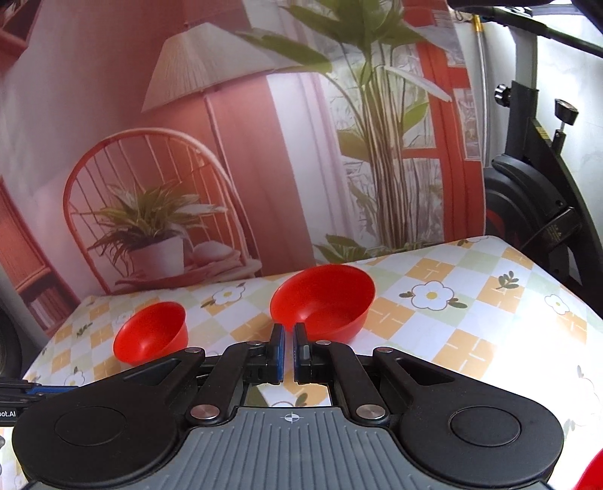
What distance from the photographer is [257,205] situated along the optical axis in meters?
0.537

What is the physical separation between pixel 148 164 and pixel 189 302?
0.894 ft

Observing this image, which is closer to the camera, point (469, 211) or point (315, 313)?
point (315, 313)

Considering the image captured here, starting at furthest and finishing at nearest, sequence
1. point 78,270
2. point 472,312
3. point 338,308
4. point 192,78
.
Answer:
point 78,270 → point 192,78 → point 338,308 → point 472,312

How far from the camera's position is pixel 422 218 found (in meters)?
0.531

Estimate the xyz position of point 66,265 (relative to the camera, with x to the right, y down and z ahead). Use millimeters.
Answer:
(-575, 5, 568)

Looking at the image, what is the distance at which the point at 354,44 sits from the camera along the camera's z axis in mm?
372

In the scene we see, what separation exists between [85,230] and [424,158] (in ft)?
2.423

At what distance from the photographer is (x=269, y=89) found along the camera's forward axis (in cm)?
41.3

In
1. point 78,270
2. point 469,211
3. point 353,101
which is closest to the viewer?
point 353,101

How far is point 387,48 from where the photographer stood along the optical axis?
0.369 meters

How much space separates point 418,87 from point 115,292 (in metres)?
0.838

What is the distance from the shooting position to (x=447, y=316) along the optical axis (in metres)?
0.288

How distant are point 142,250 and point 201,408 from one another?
1.992ft

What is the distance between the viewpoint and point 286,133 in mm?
459

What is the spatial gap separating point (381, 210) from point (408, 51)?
1.074ft

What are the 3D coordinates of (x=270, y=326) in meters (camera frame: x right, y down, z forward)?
(-0.023, 0.083, 0.364)

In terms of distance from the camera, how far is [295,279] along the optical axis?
35.3 cm

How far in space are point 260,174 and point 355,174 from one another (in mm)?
176

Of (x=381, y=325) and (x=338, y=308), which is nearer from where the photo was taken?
(x=381, y=325)

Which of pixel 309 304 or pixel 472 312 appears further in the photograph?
pixel 309 304

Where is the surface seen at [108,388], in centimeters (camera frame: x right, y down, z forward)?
(-4.7, 3.3, 5.8)

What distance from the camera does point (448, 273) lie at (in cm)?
34.9
